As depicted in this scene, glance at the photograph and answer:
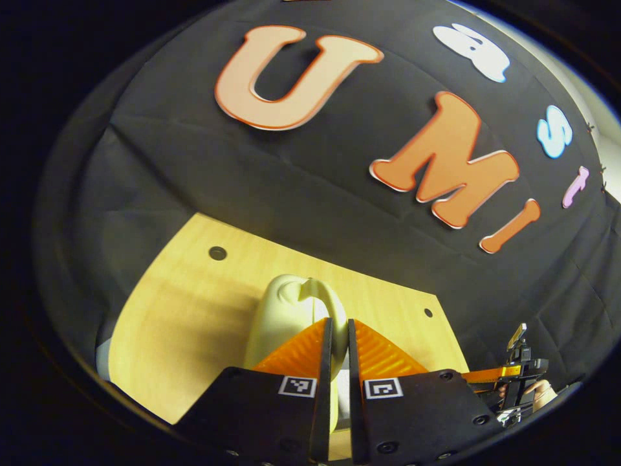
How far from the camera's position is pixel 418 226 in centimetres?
56.0

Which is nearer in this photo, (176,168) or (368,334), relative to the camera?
(368,334)

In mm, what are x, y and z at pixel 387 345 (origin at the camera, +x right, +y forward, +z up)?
(43, 99, -76)

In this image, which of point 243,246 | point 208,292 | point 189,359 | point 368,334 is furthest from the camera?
point 243,246

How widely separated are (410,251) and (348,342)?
62.9cm

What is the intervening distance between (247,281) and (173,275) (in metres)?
0.230

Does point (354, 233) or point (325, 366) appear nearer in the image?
point (325, 366)

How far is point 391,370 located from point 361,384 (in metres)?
0.018

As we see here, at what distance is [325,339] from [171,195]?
0.729 metres

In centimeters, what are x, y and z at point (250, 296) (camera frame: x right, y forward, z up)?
(-17.7, 55.5, -20.2)

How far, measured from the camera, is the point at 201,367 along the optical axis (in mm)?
323

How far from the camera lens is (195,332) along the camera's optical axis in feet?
1.285

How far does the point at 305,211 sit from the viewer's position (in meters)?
0.590

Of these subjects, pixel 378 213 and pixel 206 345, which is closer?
pixel 206 345

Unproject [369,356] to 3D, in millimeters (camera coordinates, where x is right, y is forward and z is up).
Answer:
(29, 90, -76)

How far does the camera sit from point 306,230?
65.0 centimetres

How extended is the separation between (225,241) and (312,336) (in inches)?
24.64

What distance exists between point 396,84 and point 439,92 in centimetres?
9.5

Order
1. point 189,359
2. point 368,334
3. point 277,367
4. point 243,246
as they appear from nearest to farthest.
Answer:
point 277,367, point 368,334, point 189,359, point 243,246

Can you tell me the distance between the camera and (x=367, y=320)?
649mm

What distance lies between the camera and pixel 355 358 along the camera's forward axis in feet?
0.296

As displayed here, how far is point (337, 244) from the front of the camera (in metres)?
0.681

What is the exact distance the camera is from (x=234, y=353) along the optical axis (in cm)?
39.5
